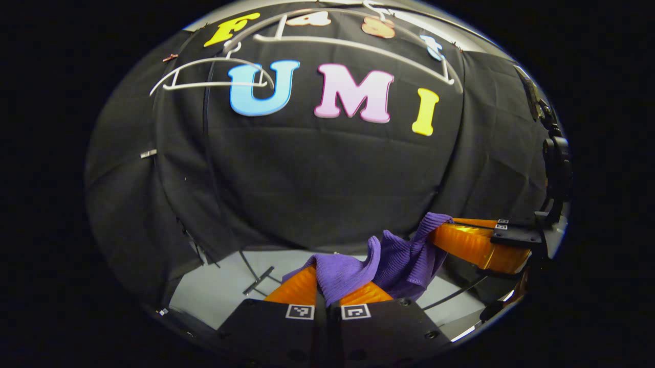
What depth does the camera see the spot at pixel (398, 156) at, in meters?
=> Close to 0.766 m.
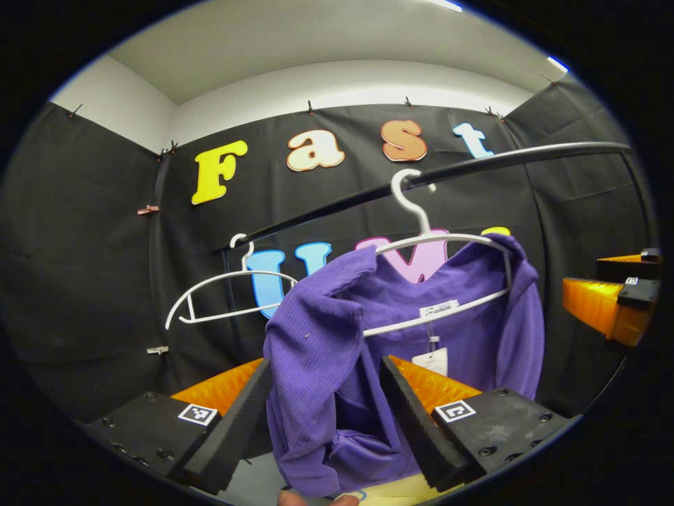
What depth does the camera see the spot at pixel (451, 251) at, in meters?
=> Close to 0.779 m.
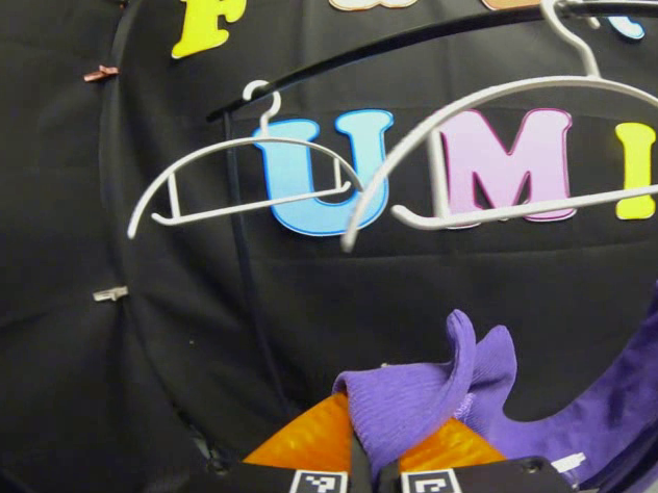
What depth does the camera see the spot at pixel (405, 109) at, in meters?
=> Close to 0.682 m.
